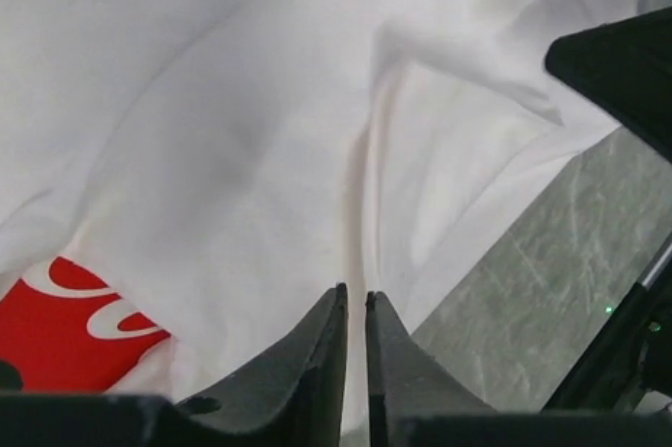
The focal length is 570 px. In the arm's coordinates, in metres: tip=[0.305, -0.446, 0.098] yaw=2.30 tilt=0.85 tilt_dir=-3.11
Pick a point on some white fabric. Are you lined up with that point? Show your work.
White fabric: at (244, 97)
Where the gripper would land if it went straight down: (231, 232)
Gap right in the image ≈ 0.006 m
Gap up in the image ≈ 0.049 m
Image right, in the arm's axes = (cos(yaw), sin(yaw)) = (cos(2.30), sin(2.30)) = (-0.666, 0.746)
Image up, in the arm's axes = (-sin(yaw), cos(yaw)) = (-0.746, -0.666)
Move = gap right × image right + gap up × image up = 0.006 × (-0.666, 0.746) + 0.049 × (-0.746, -0.666) = (-0.041, -0.028) m
Target = tip + move = (0.305, -0.446) + (-0.041, -0.028) = (0.264, -0.474) m
Distance to move = √((-0.041)² + (-0.028)²) = 0.050 m
Lined up (within 0.02 m)? 0.050 ≥ 0.02, so no
